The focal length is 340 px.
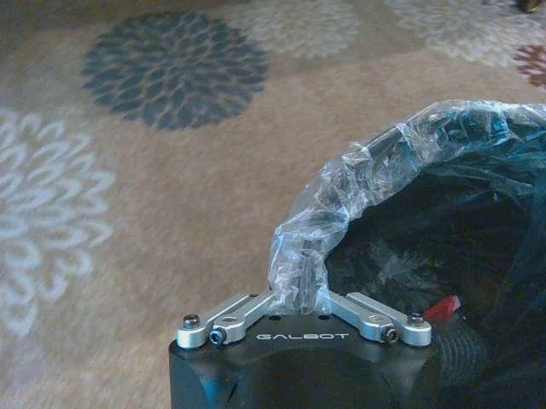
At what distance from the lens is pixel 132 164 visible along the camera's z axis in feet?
1.882

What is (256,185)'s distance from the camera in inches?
22.90

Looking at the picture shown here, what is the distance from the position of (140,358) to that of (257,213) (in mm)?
266

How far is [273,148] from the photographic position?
626 millimetres

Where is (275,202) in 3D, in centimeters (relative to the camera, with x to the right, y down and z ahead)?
(0.1, -1.2, 56.9)

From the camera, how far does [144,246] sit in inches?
19.86

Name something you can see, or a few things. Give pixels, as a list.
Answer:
- small red scrap [441, 309]

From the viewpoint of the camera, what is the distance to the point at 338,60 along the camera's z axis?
2.553 ft

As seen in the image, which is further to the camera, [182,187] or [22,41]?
[22,41]

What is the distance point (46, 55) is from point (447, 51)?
92.4 cm

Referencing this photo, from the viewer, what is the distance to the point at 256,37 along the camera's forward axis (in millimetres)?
785

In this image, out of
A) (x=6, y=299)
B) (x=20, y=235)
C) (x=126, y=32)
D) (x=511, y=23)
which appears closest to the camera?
(x=6, y=299)

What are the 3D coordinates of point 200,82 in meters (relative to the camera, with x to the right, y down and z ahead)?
(-0.152, -0.262, 0.690)

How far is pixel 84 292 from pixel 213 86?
1.487 feet

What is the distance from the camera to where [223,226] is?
1.757ft

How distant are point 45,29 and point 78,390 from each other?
0.725m

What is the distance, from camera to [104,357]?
42.6 cm

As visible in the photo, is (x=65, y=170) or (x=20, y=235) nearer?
(x=20, y=235)
